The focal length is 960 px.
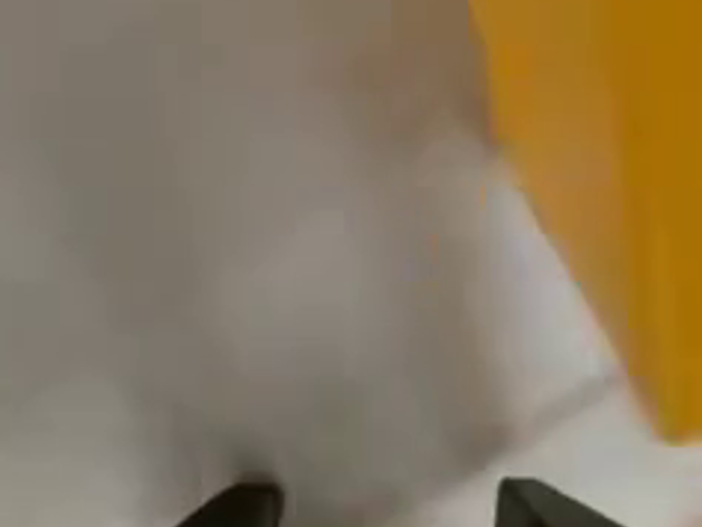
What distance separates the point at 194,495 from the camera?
97 millimetres

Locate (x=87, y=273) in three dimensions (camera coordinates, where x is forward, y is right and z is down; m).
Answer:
(0.077, -0.022, 0.001)

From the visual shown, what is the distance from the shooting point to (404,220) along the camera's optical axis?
8.1 centimetres

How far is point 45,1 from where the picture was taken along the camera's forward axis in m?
0.065

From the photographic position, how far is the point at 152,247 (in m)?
0.077

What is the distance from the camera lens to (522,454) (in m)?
0.102

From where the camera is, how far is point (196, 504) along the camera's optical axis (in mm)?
98

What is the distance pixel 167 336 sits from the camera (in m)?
0.083

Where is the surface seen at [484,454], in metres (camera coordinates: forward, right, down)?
(0.101, 0.014, 0.020)

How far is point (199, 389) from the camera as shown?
8.8cm

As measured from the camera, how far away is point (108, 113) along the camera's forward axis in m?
0.070

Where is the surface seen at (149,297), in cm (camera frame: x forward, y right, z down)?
(8.0, -1.7, 0.3)
